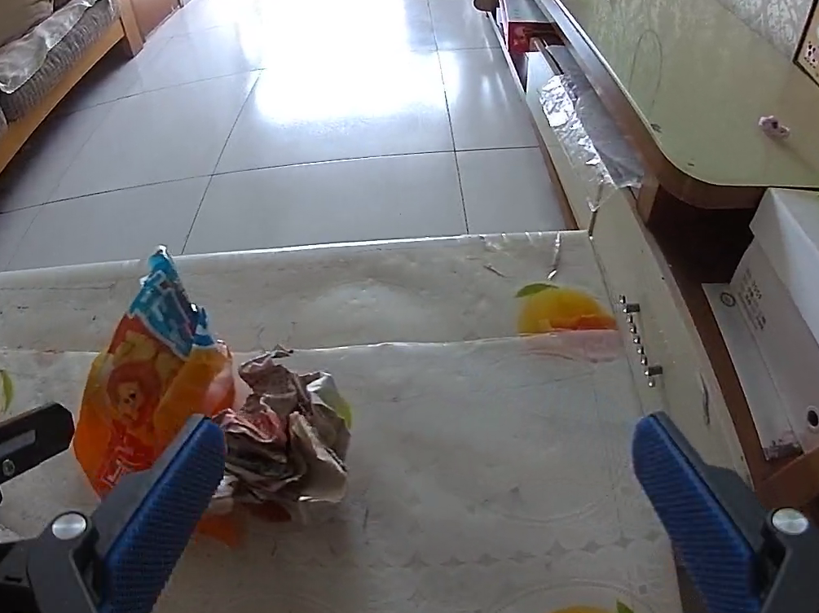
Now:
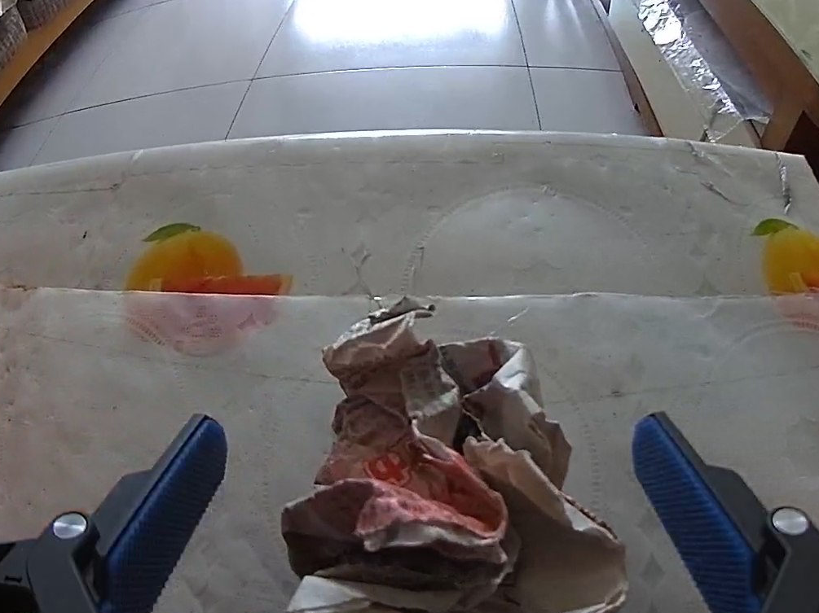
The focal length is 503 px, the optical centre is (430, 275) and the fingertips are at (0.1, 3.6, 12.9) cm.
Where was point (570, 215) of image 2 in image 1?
[384, 296]
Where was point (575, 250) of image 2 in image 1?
[385, 317]
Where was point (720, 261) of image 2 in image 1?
[485, 317]
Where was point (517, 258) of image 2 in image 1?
[349, 325]
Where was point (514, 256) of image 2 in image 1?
[347, 324]
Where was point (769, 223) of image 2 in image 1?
[532, 287]
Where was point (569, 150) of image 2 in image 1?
[392, 253]
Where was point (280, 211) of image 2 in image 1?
[216, 301]
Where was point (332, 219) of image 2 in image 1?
[245, 306]
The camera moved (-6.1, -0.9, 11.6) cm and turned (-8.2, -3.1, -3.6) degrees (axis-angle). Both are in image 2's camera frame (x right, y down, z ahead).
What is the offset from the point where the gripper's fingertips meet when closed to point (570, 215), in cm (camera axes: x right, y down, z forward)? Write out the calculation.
Match in image 1: (384, 296)
Lens distortion: small
Without the rotation = (384, 296) rotated by (8.2, 3.1, 3.6) degrees = (412, 222)
Shift in x = 412 - 570 = -158 px
Pixels from centre = 412 - 430 = -18 px
Depth = (focal length * move right - pixels from centre * move ahead) / shift = (503 * (-6.1) - (-18) * 11.6) / (-158) = (-3068.3 - (-208.8)) / (-158) = -2859.5 / (-158) = 18.1 cm
Right of the camera ~ 5.2 cm
Down from the camera ~ -2.2 cm
From the fingertips = (right, down, depth) - fingertips = (5.2, -2.2, 18.1) - (0.1, 3.6, 12.9) = (5.1, -5.8, 5.2) cm
Between the fingers? no
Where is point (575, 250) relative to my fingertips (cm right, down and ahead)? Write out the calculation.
Match in image 1: (385, 317)
Lens distortion: small
Without the rotation = (385, 317) rotated by (8.2, 3.1, 3.6) degrees = (412, 243)
Shift in x = 412 - 575 = -163 px
Pixels from centre = 412 - 430 = -18 px
Depth = (focal length * move right - pixels from centre * move ahead) / shift = (503 * (-6.1) - (-18) * 11.6) / (-163) = (-3068.3 - (-208.8)) / (-163) = -2859.5 / (-163) = 17.5 cm
Right of the camera ~ 5.2 cm
Down from the camera ~ -0.9 cm
From the fingertips = (right, down, depth) - fingertips = (5.2, -0.9, 17.5) - (0.1, 3.6, 12.9) = (5.1, -4.5, 4.6) cm
Between the fingers? no
